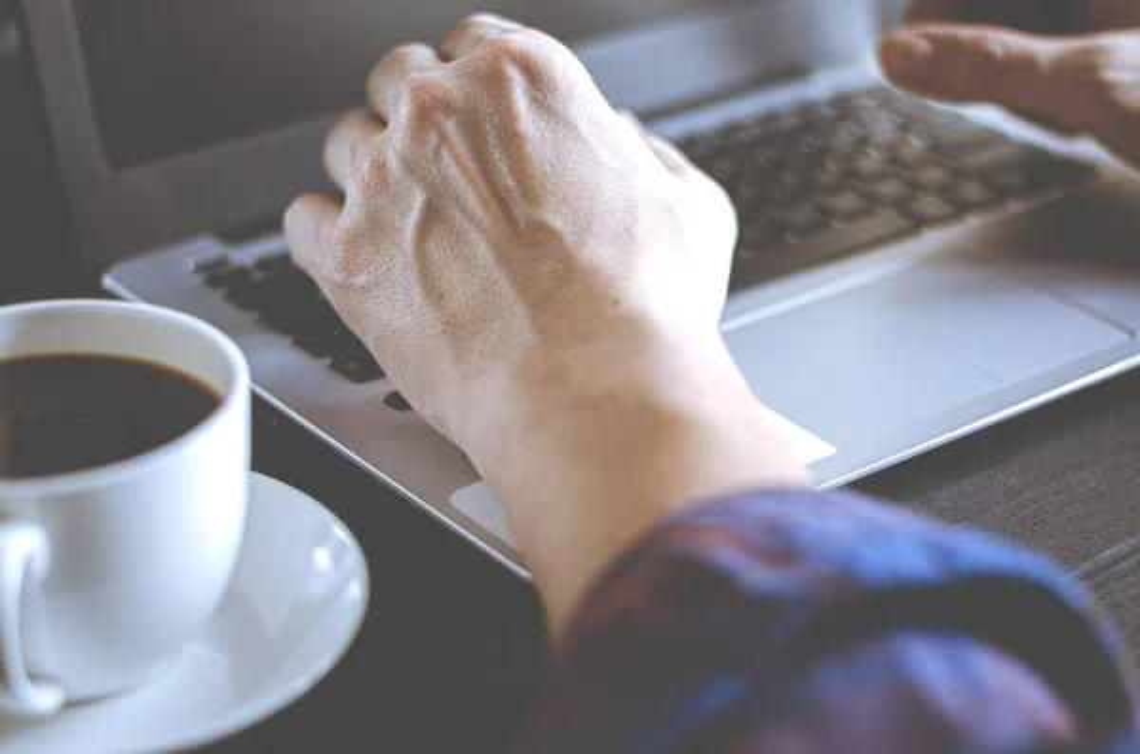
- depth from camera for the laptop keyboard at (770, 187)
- 56.9 cm
